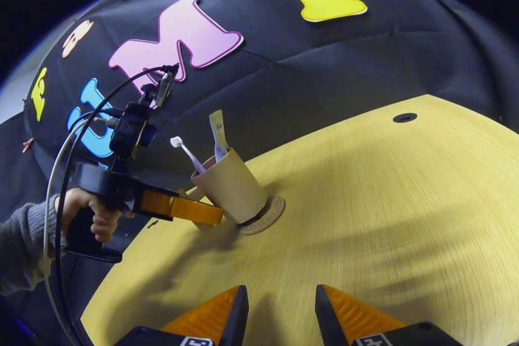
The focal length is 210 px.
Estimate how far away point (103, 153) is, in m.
0.581
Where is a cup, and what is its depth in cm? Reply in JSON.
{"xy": [226, 183], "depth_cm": 28.3}
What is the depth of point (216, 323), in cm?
9.7
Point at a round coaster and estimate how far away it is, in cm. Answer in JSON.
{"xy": [272, 211], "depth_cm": 32.6}
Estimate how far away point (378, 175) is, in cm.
25.3
